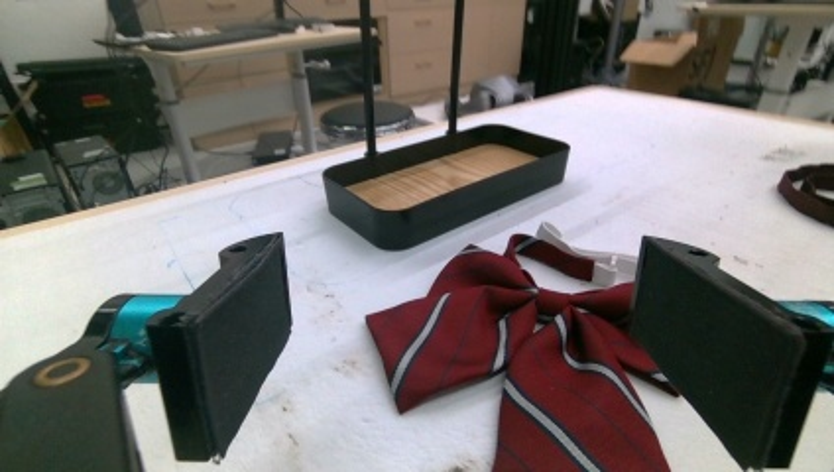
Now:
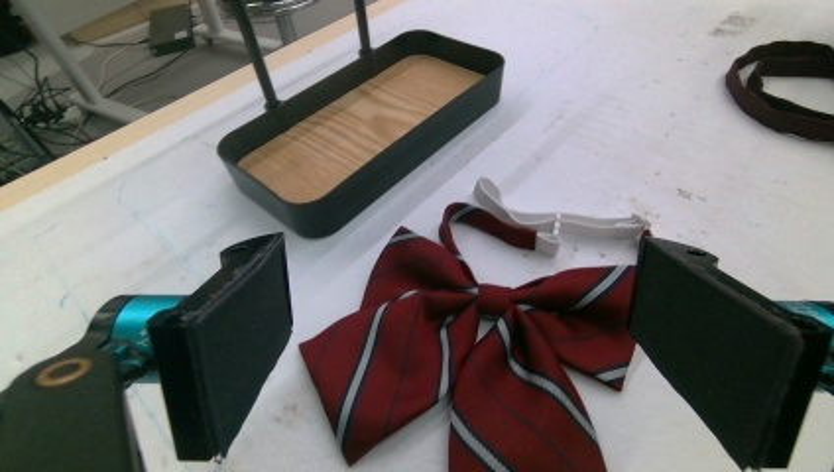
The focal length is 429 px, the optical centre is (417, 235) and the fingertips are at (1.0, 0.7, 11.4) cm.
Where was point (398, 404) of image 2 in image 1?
[454, 367]
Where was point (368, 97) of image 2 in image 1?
[449, 165]
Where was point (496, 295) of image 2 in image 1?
[555, 297]
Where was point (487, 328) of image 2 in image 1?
[544, 323]
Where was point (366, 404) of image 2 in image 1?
[423, 364]
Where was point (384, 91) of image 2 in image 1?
[462, 162]
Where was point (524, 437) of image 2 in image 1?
[582, 410]
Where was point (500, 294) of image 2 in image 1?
[558, 296]
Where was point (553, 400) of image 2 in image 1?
[611, 384]
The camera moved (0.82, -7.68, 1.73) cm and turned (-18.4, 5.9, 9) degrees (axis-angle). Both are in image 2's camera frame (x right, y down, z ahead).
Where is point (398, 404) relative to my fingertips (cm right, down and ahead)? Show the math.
Match in image 1: (454, 367)
Lens distortion: small
Corrected for the turn = (454, 367) rotated by (18.4, -5.9, -9) degrees = (418, 222)
Shift in y = 222 - 404 = -182 px
Pixels from centre = 222 - 235 = -13 px
Depth = (focal length × move down - pixels from centre × move ahead) / shift = (429 × (-7.68) - (-13) × 1.73) / (-182) = (-3294.72 - (-22.49)) / (-182) = -3272.23 / (-182) = 18.0 cm
Right of the camera = (x - centre x) × depth / focal length = (398 - 417) × 18.0 / 429 = -0.8 cm
Down from the camera = (y - centre y) × depth / focal length = (404 - 235) × 18.0 / 429 = 7.1 cm
From the fingertips = (right, down, depth) - fingertips = (-0.8, 7.1, 18.0) - (1.0, 0.7, 11.4) = (-1.8, 6.4, 6.6) cm
Is that point where the fingertips would close? no
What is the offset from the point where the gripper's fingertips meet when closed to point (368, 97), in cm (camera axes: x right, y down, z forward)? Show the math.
Match in image 1: (449, 165)
Lens distortion: small
Corrected for the turn = (449, 165) rotated by (18.4, -5.9, -9) degrees = (381, 10)
Shift in y = 10 - 97 = -87 px
Pixels from centre = 10 - 235 = -225 px
Depth = (focal length × move down - pixels from centre × move ahead) / shift = (429 × (-7.68) - (-225) × 1.73) / (-87) = (-3294.72 - (-389.25)) / (-87) = -2905.47 / (-87) = 33.4 cm
Right of the camera = (x - centre x) × depth / focal length = (368 - 417) × 33.4 / 429 = -3.8 cm
Down from the camera = (y - centre y) × depth / focal length = (97 - 235) × 33.4 / 429 = -10.7 cm
From the fingertips = (right, down, depth) - fingertips = (-3.8, -10.7, 33.4) - (1.0, 0.7, 11.4) = (-4.8, -11.4, 22.0) cm
Is that point where the fingertips would close? no
